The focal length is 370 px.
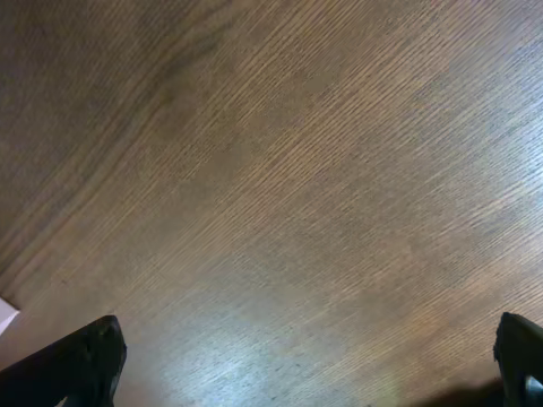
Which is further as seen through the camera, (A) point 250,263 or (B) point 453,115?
(A) point 250,263

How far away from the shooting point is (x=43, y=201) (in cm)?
29.1

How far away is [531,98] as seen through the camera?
18.9 cm

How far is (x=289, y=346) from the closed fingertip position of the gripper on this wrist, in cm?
21.7

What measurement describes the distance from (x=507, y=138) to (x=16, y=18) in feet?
1.00

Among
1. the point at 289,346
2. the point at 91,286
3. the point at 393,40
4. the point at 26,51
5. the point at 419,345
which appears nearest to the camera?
the point at 393,40

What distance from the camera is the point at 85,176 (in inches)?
10.79

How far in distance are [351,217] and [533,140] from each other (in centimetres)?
11.5

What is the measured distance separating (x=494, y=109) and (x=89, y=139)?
0.26 metres

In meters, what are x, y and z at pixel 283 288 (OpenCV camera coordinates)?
(0.009, 0.064, 0.275)

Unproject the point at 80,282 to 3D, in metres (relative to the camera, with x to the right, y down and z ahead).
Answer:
(-0.157, 0.065, 0.317)

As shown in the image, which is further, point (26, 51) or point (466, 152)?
point (26, 51)

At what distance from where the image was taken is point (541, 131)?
0.19 m

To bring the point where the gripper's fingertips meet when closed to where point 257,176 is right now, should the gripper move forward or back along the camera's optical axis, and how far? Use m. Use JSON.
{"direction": "forward", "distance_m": 0.149}

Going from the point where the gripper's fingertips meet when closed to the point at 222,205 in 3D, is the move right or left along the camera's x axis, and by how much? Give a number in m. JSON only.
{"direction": "left", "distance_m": 0.041}

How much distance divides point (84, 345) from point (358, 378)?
264 millimetres

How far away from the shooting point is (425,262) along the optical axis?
0.791 feet

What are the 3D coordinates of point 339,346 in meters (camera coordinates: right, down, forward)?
(0.054, 0.113, 0.285)

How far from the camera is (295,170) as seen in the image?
23.6 cm

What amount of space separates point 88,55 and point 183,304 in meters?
0.19

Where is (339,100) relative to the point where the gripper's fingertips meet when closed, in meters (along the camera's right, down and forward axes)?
(0.033, -0.095, 0.119)

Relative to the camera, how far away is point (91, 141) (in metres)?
0.26

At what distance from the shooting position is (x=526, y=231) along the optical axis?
218 mm

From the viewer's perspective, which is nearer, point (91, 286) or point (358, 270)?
point (358, 270)

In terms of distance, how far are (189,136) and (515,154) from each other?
0.20 meters

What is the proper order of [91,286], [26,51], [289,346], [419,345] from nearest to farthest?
[26,51], [419,345], [289,346], [91,286]

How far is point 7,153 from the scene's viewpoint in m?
0.28
